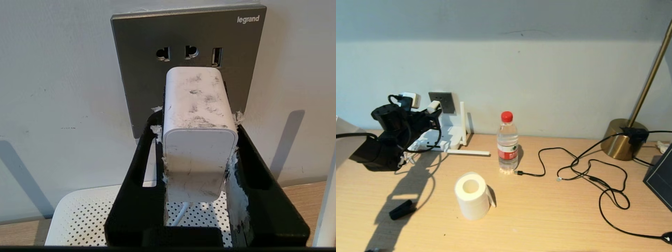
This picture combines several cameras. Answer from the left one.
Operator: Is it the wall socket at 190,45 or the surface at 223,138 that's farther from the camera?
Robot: the wall socket at 190,45
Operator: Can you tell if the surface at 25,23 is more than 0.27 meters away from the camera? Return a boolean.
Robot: false
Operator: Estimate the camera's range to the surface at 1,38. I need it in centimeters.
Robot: 12.6 centimeters
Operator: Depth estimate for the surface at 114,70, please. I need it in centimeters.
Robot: 14.3 centimeters
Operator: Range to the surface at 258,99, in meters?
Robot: 0.165 meters
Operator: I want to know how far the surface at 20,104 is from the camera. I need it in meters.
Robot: 0.153 meters
